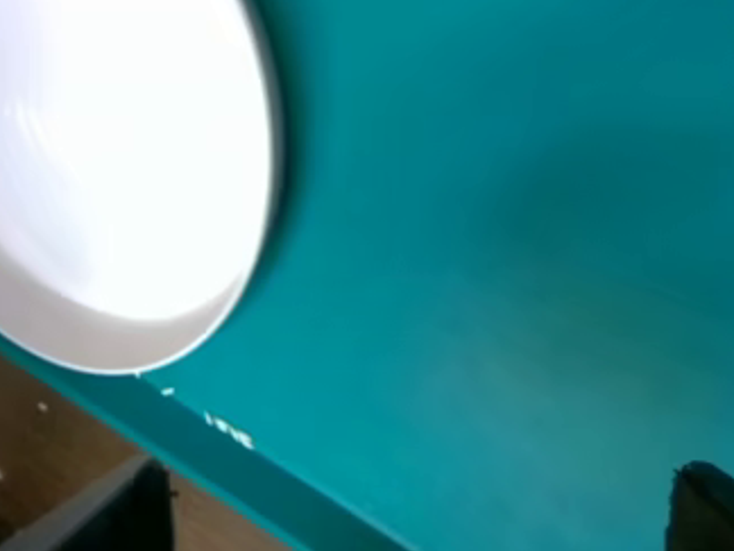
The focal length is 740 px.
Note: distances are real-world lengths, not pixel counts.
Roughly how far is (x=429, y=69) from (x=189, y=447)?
178mm

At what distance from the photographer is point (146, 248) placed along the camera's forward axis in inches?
11.07

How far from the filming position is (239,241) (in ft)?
0.831

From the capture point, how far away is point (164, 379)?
0.998ft

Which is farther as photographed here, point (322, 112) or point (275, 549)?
point (275, 549)

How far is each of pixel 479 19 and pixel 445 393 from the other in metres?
0.119

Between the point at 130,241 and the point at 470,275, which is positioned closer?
the point at 470,275

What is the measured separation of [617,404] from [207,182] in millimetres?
152

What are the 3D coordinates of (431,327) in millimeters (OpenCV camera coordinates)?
(21, 17, 238)

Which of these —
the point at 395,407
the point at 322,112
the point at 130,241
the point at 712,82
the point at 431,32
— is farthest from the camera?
the point at 130,241

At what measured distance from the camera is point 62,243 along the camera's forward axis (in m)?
0.302

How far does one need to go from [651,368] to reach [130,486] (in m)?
0.163

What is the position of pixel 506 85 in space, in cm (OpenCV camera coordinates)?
(3.9, -5.3, 20.1)

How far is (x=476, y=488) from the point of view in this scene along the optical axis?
0.252 metres

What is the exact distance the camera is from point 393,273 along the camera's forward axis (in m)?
0.238

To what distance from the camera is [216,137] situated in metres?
0.247

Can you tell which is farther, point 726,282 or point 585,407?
point 585,407

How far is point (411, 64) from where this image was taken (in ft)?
0.696

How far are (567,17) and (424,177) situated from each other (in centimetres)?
6.3

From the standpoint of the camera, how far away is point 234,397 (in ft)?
0.950

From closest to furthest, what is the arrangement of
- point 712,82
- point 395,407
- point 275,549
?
point 712,82 → point 395,407 → point 275,549

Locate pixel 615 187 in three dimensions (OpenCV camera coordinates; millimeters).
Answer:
(68, -24, 197)

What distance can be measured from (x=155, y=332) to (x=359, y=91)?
0.411 ft
